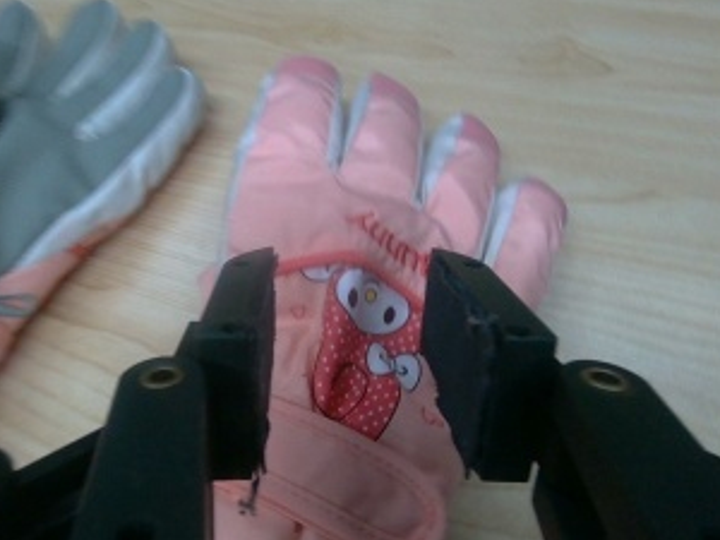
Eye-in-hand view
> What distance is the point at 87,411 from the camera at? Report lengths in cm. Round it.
17 centimetres.
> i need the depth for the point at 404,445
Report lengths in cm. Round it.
13 centimetres.
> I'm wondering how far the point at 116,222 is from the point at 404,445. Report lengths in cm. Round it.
13 centimetres.
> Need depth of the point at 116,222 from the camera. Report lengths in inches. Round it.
7 inches.
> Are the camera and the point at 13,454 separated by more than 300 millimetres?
No.
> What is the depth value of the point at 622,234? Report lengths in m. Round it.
0.20 metres.
